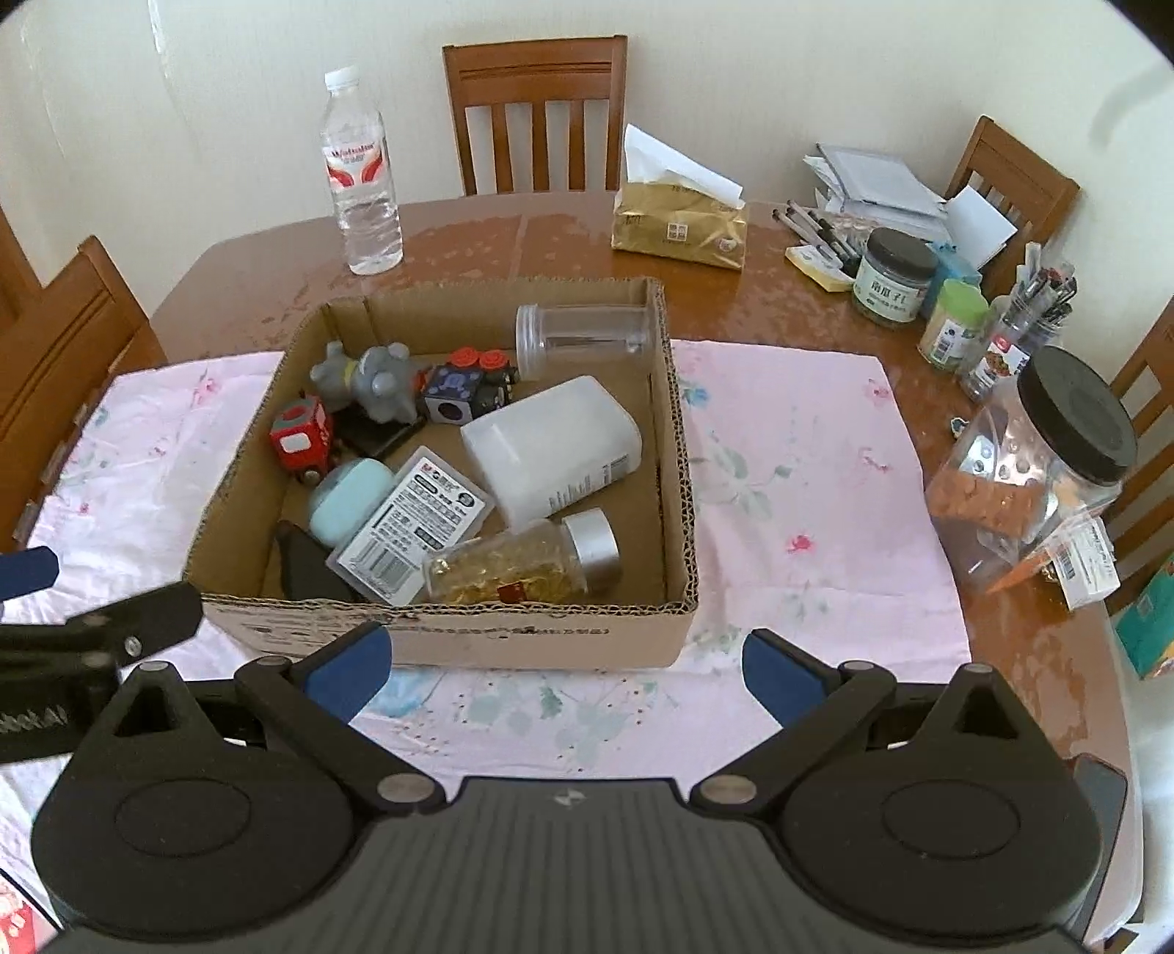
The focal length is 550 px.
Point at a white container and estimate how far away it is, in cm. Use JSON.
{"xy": [551, 448], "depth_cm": 28.2}
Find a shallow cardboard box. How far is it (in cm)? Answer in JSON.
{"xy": [470, 639], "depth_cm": 23.4}
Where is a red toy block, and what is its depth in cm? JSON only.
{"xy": [298, 434], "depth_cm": 29.0}
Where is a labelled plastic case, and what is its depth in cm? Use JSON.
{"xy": [415, 525], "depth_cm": 28.7}
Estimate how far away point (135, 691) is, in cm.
6.5
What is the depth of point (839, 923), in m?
0.033
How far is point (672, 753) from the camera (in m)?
0.250
